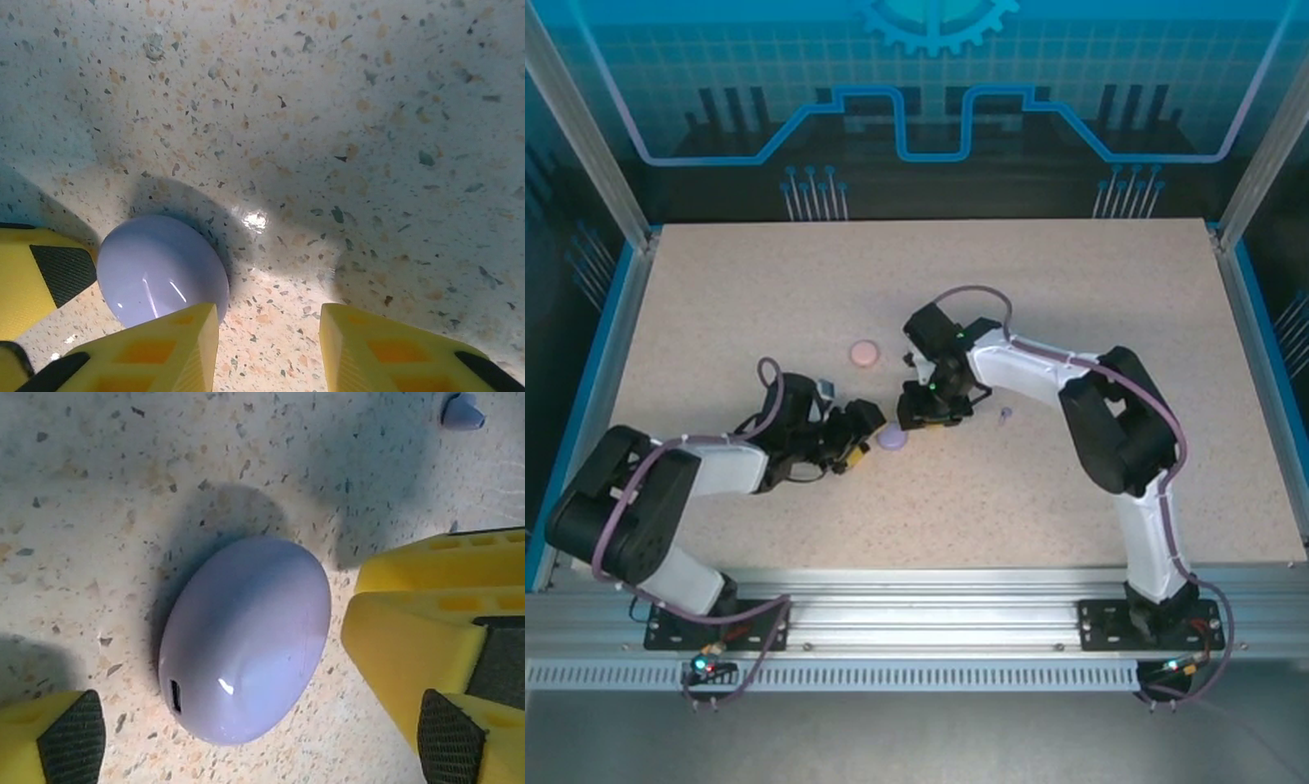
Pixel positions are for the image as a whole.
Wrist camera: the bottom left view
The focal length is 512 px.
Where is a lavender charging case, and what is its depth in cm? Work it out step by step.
Pixel: (244, 640)
Endpoints: (195, 736), (292, 542)
Apparent size = √((292 - 195)² + (736 - 542)²) = 217 px
Physical size ≈ 4.7 cm
Distance = focal length · physical size / apparent size = 512 · 4.7 / 217 = 11.1 cm
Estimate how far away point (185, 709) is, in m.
0.103
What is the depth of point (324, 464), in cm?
14.8
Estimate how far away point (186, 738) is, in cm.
13.0
